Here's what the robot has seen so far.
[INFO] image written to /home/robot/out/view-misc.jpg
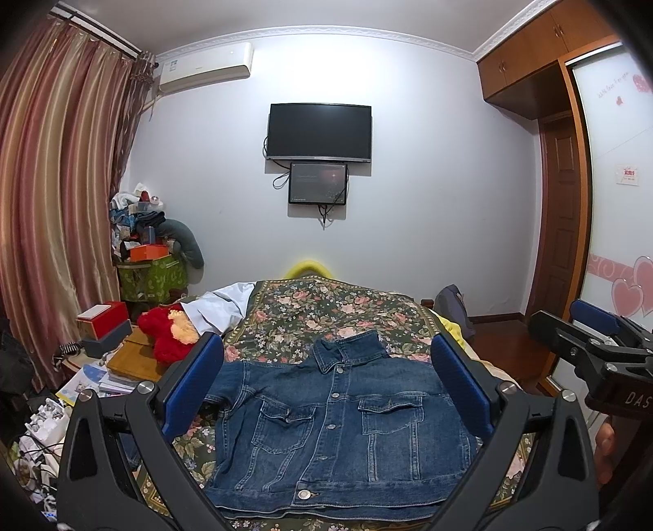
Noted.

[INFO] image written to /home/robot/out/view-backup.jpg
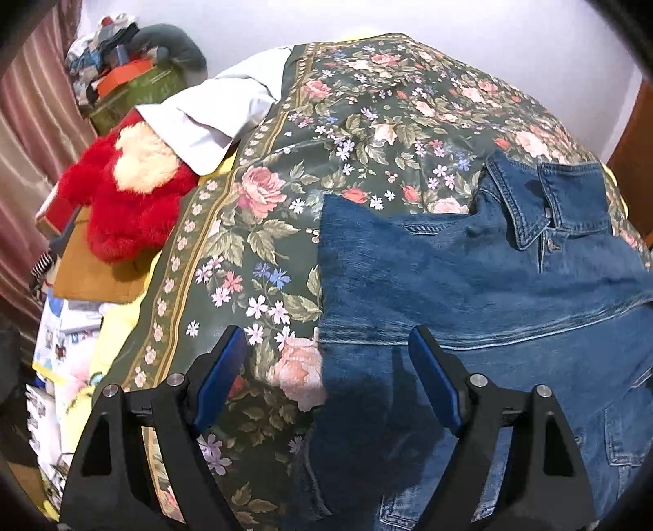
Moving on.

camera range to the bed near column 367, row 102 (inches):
13.2
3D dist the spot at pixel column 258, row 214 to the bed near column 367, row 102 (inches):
10.8
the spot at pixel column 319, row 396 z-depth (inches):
5.7
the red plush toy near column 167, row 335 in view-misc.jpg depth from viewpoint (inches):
25.3
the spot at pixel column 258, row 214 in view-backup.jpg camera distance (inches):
8.3
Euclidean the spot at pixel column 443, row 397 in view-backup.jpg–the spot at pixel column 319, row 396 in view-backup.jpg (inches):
3.7
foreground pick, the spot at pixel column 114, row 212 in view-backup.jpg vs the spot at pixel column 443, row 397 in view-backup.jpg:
spot at pixel column 443, row 397 in view-backup.jpg
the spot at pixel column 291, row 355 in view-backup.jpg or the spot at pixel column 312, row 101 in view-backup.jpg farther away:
spot at pixel column 312, row 101 in view-backup.jpg
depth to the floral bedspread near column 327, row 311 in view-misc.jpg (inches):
38.8
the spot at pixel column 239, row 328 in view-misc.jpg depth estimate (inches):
31.6
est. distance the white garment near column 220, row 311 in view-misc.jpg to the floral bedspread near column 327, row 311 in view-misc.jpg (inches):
16.4
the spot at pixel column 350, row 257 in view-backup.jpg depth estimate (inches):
6.3
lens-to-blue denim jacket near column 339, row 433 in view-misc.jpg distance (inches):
15.3
